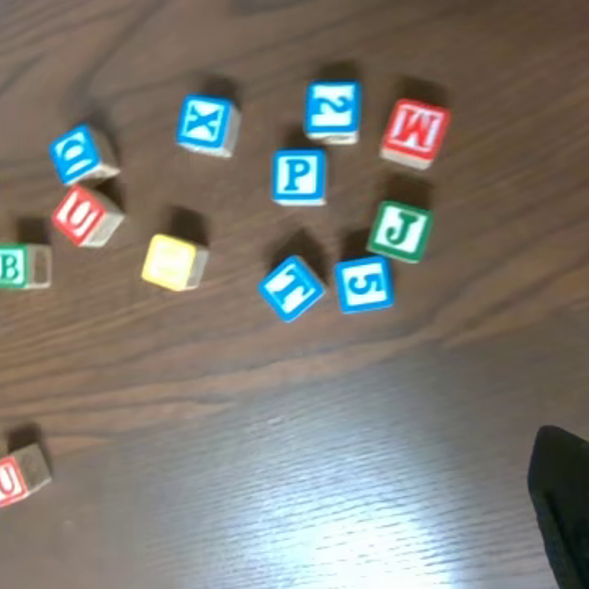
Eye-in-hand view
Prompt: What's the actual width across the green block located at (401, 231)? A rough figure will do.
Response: Approx. 3 centimetres.

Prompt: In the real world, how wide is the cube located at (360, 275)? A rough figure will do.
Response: Approx. 3 centimetres.

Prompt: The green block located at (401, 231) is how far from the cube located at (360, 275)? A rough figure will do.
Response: Approx. 3 centimetres.

